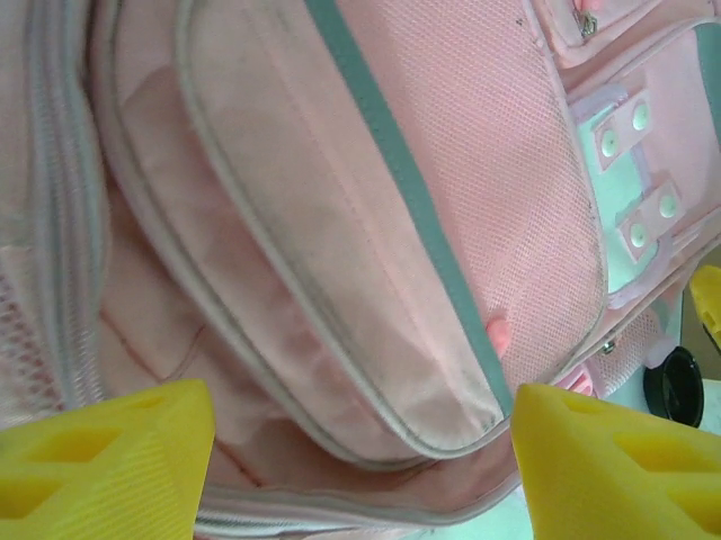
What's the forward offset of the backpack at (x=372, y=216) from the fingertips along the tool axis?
3.0 inches
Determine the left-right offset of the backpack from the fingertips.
0.1 inches to the right
